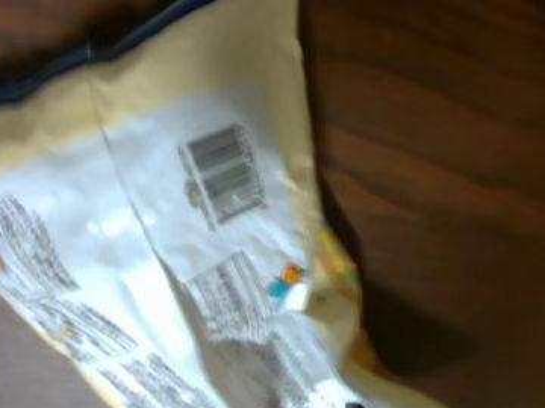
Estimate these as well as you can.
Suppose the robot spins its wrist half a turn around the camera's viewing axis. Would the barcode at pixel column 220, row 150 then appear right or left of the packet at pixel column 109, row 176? left
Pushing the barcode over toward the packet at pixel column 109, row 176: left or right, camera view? left
